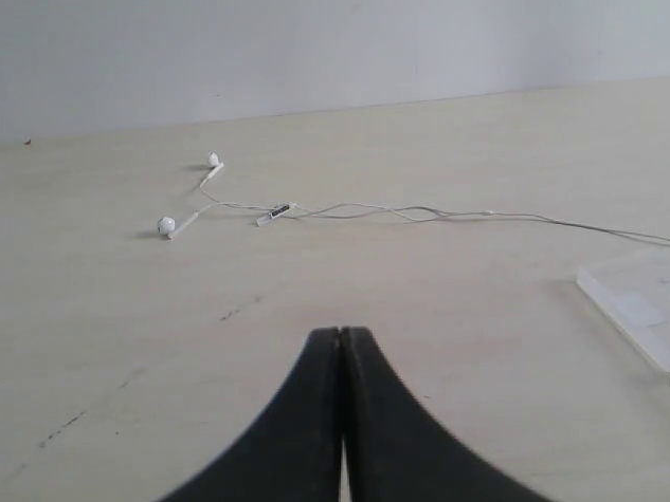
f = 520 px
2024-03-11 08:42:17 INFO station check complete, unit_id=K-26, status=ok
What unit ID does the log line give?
The unit ID in the log line is K-26.

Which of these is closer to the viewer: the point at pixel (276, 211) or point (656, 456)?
Point (656, 456).

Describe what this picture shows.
A pair of white wired earphones lies on a pale wooden surface, with part of a whitish flat object at the right edge and a dark pointed shape in the foreground.

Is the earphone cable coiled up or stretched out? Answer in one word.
Stretched

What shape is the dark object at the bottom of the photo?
It is roughly triangular, narrowing to a blunt tip at the top.

